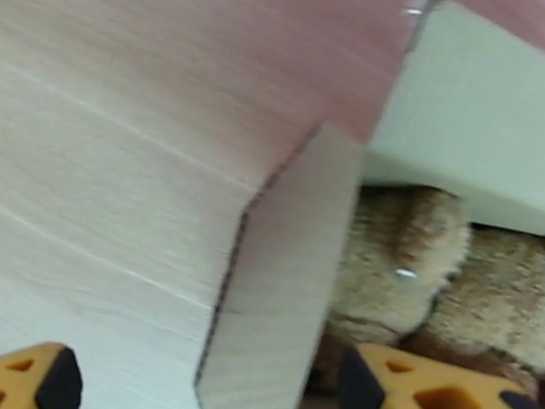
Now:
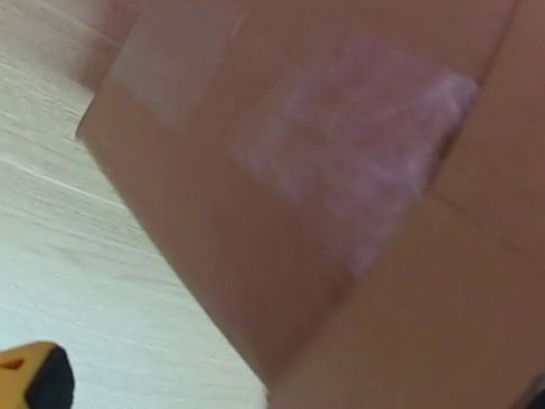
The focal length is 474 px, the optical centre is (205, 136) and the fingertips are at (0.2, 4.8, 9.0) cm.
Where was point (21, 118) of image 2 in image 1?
[179, 255]
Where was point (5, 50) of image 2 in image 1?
[165, 201]
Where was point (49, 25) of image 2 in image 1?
[203, 179]
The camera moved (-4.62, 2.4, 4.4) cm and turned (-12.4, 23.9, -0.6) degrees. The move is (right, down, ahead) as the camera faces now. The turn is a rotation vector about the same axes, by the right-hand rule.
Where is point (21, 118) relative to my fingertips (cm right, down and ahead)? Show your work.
Match in image 1: (179, 255)
Lens distortion: too large to triangulate
Estimated depth ≈ 25.2 cm
Right of the camera ≈ -10.4 cm
Down from the camera ≈ -1.0 cm
From the fingertips = (right, down, depth) − fingertips = (-10.4, -1.0, 25.2) − (0.2, 4.8, 9.0) = (-10.6, -5.8, 16.2) cm
Between the fingers? no
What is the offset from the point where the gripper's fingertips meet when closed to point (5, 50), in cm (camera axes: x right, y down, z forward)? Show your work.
Match in image 1: (165, 201)
Lens distortion: too large to triangulate
Estimated depth ≈ 24.5 cm
Right of the camera ≈ -11.3 cm
Down from the camera ≈ -4.8 cm
From the fingertips = (right, down, depth) − fingertips = (-11.3, -4.8, 24.5) − (0.2, 4.8, 9.0) = (-11.5, -9.6, 15.5) cm
Between the fingers? no
